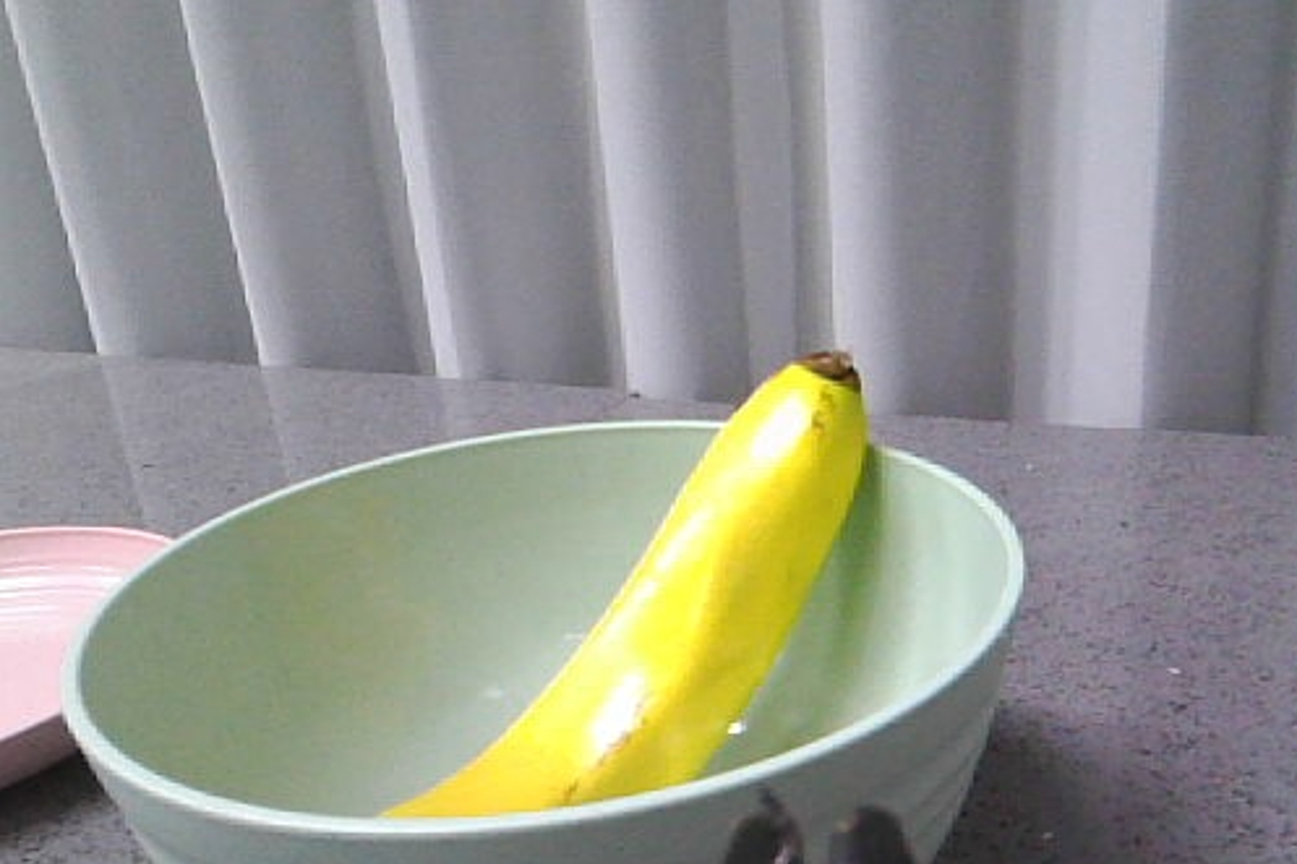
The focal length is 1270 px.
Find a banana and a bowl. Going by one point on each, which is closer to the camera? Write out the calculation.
Banana: at (643, 700), depth ~ 30.6 cm
Bowl: at (340, 635), depth ~ 33.7 cm
Compare the depths: 30.6 < 33.7
Closer: banana
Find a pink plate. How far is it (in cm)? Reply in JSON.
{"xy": [27, 583], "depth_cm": 50.6}
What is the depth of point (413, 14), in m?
0.72
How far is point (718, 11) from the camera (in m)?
0.68
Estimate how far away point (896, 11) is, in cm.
62.8
